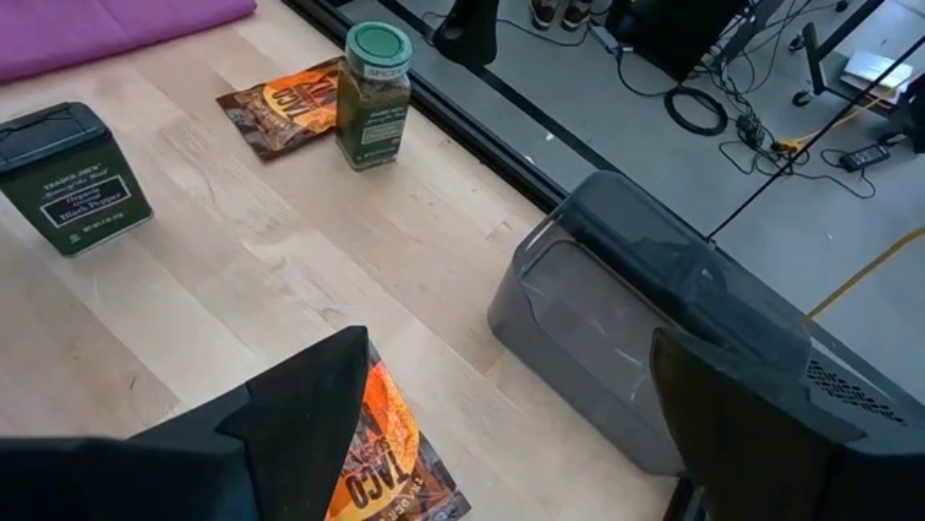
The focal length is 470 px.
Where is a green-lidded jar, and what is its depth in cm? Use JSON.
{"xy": [373, 86], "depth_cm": 32.3}
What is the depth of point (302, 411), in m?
0.072
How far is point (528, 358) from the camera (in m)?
0.337
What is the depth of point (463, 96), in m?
1.796
